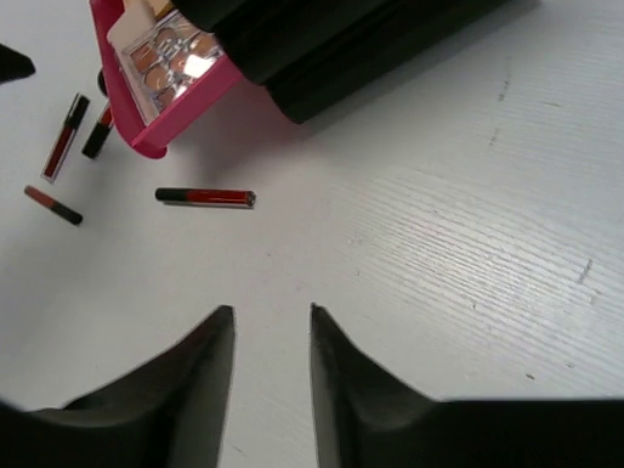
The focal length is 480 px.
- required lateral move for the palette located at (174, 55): left
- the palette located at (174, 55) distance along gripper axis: 0.261 m
